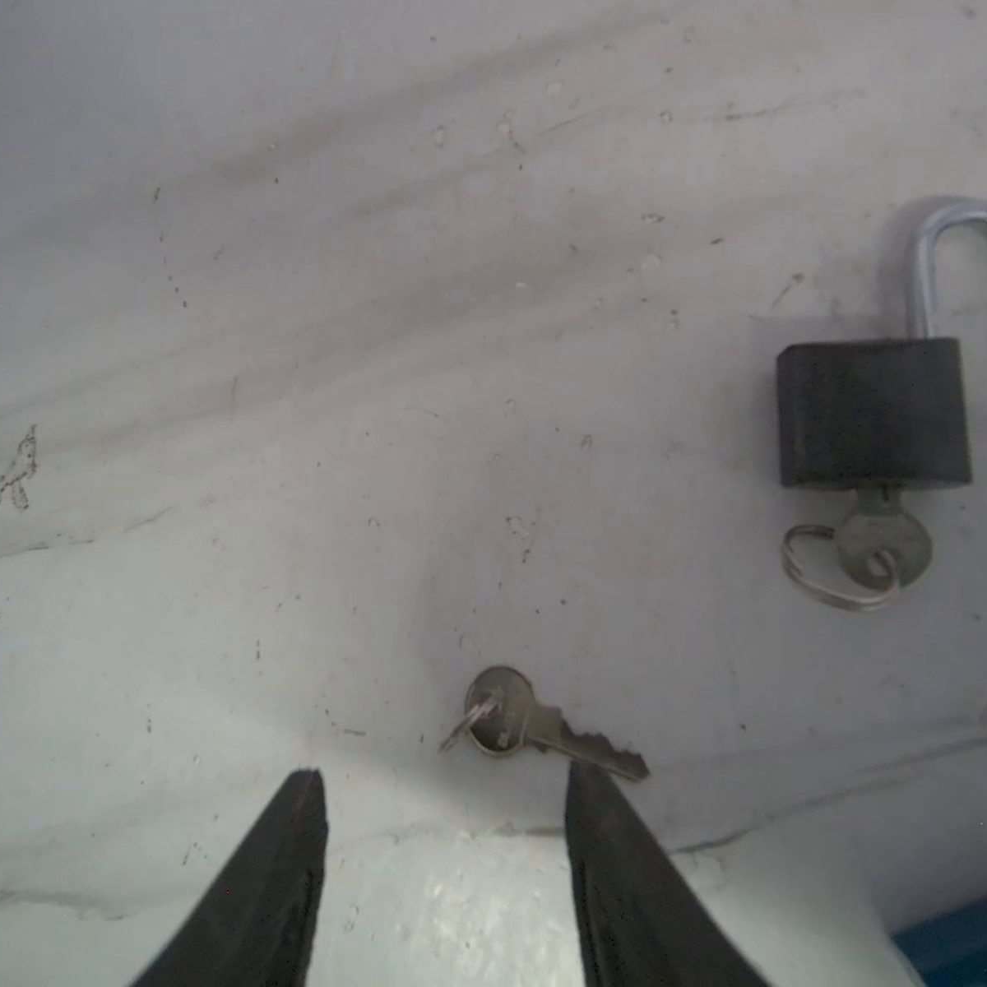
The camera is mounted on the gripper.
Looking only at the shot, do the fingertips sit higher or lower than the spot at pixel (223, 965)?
The fingertips are higher in the shot.
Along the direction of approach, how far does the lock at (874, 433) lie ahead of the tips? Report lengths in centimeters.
4.2 centimeters ahead.
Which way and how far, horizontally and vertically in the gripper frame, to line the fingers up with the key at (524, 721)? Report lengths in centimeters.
The in-plane displacement from the gripper axis to the key at (524, 721) amounts to 2.1 centimeters to the right and 2.0 centimeters down.
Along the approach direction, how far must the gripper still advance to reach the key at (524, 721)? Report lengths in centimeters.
Something like 3.1 centimeters.
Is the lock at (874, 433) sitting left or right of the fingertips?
Right, I think.
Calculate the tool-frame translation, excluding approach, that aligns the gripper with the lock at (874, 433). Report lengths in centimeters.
It's 9.0 centimeters to the right and 4.4 centimeters up in the gripper's frame.
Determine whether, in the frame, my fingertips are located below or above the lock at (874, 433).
In the frame, the fingertips are below the lock at (874, 433).
